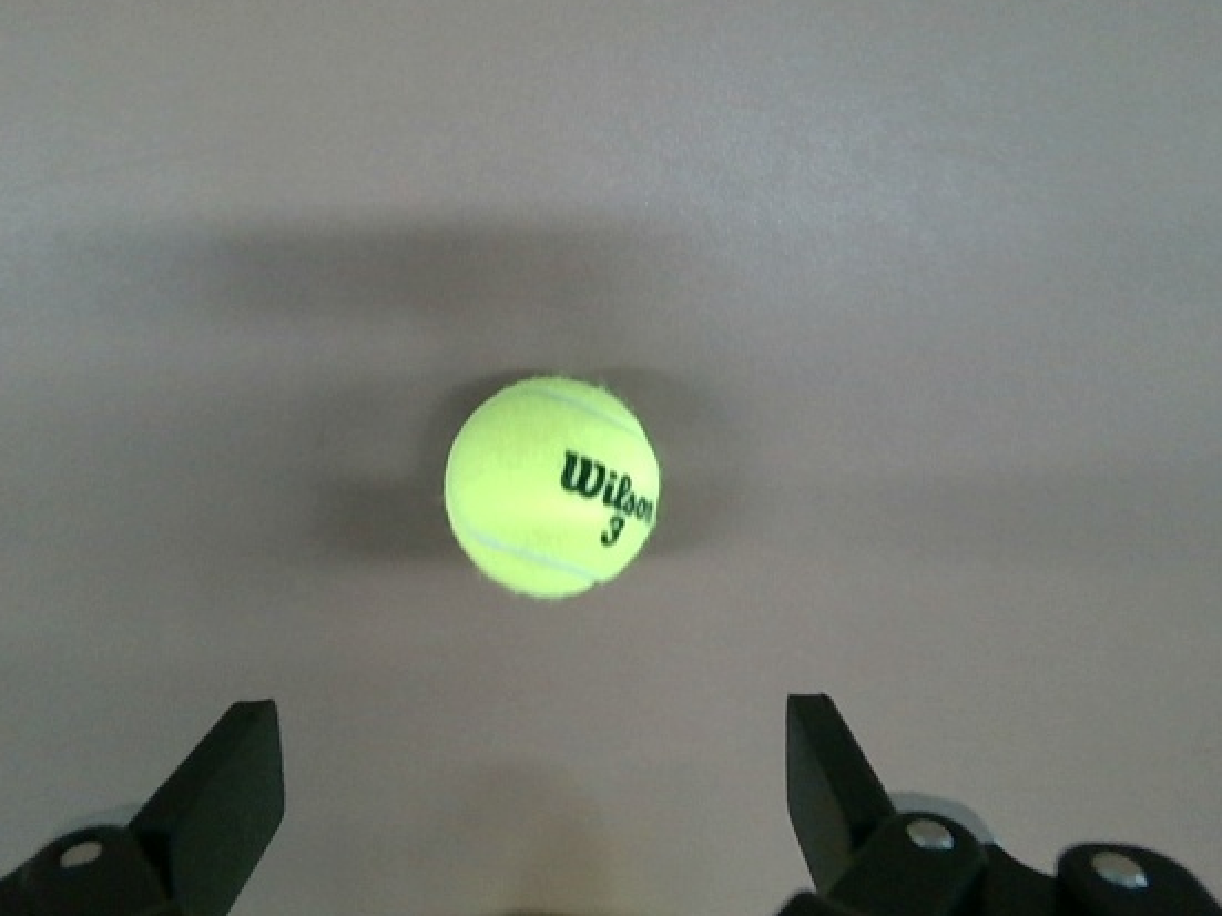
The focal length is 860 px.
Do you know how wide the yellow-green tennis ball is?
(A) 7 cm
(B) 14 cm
A

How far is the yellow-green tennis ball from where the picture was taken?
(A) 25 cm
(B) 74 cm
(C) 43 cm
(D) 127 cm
A

